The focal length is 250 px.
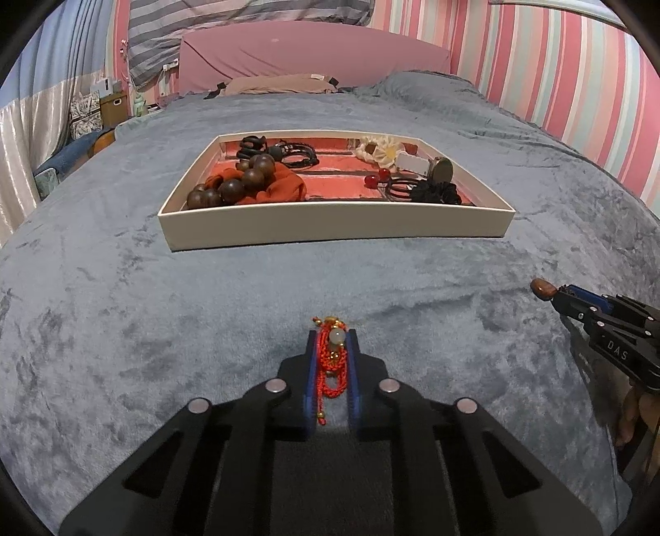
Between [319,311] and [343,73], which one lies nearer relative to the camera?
[319,311]

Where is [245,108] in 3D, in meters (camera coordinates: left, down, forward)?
(0.280, -0.529, 0.674)

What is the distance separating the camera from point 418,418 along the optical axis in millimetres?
57

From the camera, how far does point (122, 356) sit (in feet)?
0.35

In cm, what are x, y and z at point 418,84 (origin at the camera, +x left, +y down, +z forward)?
(-50.7, -108.4, 112.6)

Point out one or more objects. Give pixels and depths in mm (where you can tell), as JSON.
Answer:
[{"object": "red cord bracelet", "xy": [330, 365]}, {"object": "cream jewelry tray", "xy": [330, 225], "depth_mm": 186}]

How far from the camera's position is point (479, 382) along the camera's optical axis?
11.5 cm

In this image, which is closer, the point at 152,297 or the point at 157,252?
the point at 152,297

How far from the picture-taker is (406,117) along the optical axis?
770mm

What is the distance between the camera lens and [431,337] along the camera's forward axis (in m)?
0.14

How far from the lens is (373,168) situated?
1.057 ft

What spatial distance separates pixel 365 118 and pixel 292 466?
752mm

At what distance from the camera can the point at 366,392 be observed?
0.236 ft

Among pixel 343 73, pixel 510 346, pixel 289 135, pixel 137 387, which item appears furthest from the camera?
pixel 343 73

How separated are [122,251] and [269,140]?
26.2cm

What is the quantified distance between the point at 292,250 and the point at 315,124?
17.58 inches

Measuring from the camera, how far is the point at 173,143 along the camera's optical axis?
0.41 m

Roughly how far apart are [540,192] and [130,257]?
648 millimetres
